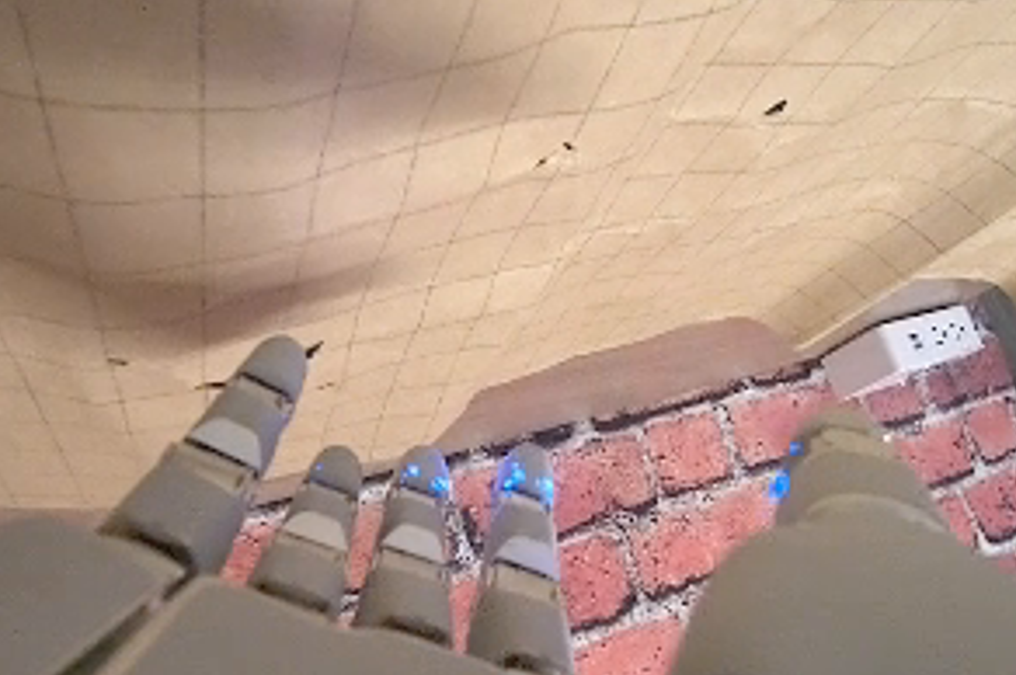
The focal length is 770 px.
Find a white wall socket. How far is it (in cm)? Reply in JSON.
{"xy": [906, 346], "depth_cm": 71.3}
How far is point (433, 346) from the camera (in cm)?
30.4
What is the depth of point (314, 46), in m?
0.14
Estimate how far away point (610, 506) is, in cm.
61.9
